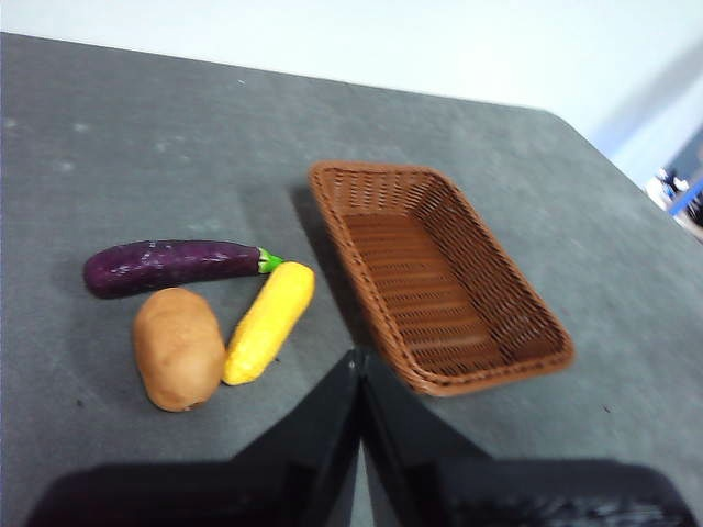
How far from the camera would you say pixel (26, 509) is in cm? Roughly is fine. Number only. 29
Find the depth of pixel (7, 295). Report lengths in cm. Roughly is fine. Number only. 38
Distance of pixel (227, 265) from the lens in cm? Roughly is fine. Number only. 44
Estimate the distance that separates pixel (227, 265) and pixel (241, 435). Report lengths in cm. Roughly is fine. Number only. 15
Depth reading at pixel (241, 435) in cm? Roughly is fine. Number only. 37
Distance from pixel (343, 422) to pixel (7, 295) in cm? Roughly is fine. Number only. 38
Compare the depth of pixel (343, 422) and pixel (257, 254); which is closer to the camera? pixel (343, 422)
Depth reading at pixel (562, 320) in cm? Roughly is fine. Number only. 59
